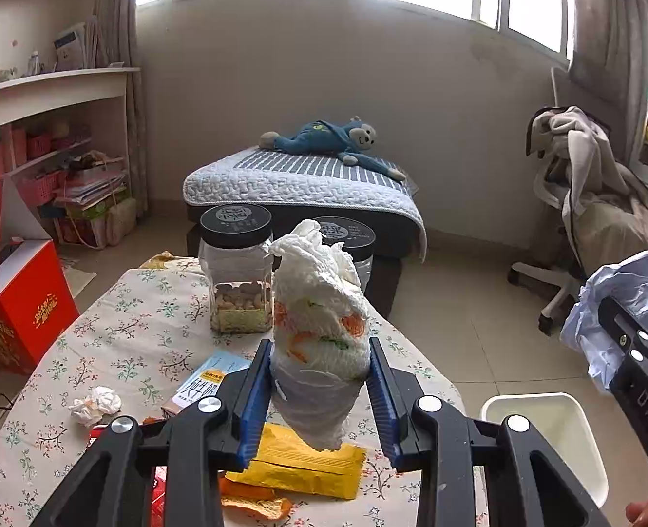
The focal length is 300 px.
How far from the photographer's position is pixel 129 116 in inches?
39.44

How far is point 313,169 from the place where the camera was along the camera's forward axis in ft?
2.42

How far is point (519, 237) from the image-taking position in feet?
4.17

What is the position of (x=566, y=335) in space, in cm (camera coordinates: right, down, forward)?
(17.3, 4.9, 15.7)

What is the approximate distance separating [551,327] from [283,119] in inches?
52.93

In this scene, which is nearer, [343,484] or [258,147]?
[343,484]

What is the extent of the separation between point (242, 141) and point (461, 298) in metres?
1.06

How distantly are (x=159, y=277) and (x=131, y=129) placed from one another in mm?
1005

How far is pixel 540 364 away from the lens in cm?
74.5

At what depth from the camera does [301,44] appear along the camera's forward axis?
937 millimetres

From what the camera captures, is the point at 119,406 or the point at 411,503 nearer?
the point at 411,503

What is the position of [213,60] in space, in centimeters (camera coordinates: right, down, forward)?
(-44.9, -84.0, 96.6)

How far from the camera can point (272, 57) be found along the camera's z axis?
38.06 inches

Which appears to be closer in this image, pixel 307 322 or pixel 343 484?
pixel 307 322

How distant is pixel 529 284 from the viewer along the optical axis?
3.771 feet

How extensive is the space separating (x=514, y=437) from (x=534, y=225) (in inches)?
61.63

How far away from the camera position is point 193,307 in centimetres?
44.3
